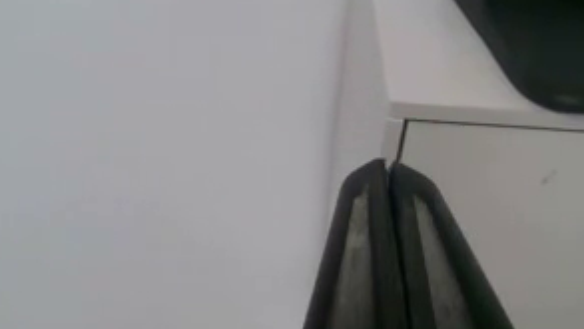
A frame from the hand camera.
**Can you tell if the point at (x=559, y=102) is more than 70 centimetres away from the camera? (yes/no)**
No.

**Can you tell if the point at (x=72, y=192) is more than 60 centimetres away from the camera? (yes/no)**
Yes.

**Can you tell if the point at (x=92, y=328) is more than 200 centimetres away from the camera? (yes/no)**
No.

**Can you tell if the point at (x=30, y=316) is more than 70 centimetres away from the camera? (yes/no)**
Yes.

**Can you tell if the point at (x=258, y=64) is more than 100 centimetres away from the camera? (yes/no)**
No.

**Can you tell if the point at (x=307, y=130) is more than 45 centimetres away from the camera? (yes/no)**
Yes.

